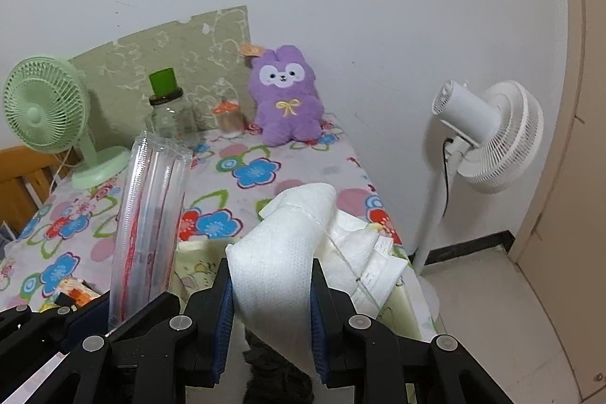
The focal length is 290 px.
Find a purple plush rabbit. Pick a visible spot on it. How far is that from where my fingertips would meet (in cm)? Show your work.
Where the fingertips would meet: at (271, 274), depth ≈ 12.9 cm
Purple plush rabbit: at (291, 109), depth ≈ 53.1 cm
Forward = object depth - fingertip depth = 53.1 - 12.9 = 40.2 cm
Right of the fingertips ≈ 4.0 cm
Down from the fingertips ≈ -19.8 cm
Total distance = √(forward² + right² + down²) = √(40.2² + 4.0² + (-19.8)²) = 45.0 cm
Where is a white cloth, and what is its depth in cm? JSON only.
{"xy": [272, 261], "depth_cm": 10.7}
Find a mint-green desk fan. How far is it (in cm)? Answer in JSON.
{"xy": [45, 98], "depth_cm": 39.5}
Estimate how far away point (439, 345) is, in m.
0.06
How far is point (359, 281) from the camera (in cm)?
12.4
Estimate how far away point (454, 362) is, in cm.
5.6
